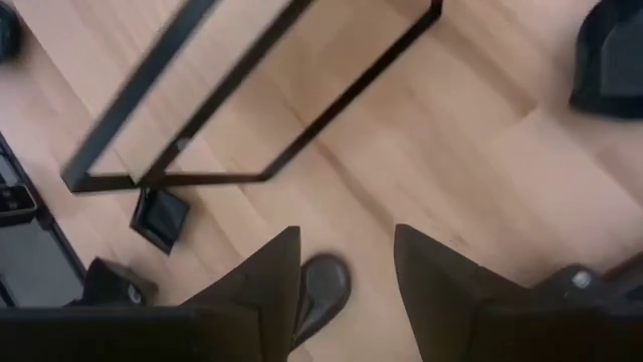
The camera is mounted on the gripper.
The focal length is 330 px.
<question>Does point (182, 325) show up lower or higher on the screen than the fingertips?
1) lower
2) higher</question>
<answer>1</answer>
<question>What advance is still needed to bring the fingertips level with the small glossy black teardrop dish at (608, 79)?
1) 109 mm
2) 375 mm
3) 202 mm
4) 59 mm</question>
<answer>1</answer>
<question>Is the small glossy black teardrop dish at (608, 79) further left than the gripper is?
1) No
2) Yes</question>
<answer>1</answer>
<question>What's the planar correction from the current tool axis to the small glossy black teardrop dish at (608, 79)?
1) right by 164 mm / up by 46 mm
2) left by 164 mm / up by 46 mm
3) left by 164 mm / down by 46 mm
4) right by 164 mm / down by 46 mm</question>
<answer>1</answer>
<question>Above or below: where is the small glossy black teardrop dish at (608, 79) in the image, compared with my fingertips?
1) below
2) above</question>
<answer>2</answer>
